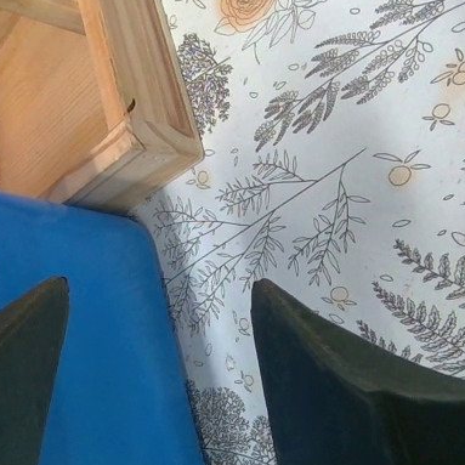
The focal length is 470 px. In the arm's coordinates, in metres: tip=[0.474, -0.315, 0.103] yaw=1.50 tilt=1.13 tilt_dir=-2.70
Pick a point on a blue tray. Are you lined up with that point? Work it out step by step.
Blue tray: pixel (122, 452)
Where the gripper would land if it went straight down: (311, 273)
Offset right in the image ≈ -0.058 m
Offset up in the image ≈ -0.079 m
Image right, in the arm's axes = (cos(yaw), sin(yaw)) = (cos(1.50), sin(1.50)) = (0.071, 0.997)
Image up, in the arm's axes = (-sin(yaw), cos(yaw)) = (-0.997, 0.071)
Move = offset right × image right + offset up × image up = -0.058 × (0.071, 0.997) + (-0.079) × (-0.997, 0.071) = (0.075, -0.063) m
Goal = tip + move = (0.474, -0.315) + (0.075, -0.063) = (0.549, -0.378) m
Length of the move = √(0.075² + (-0.063)²) = 0.098 m
Lined up (within 0.02 m)? 0.098 ≥ 0.02, so no
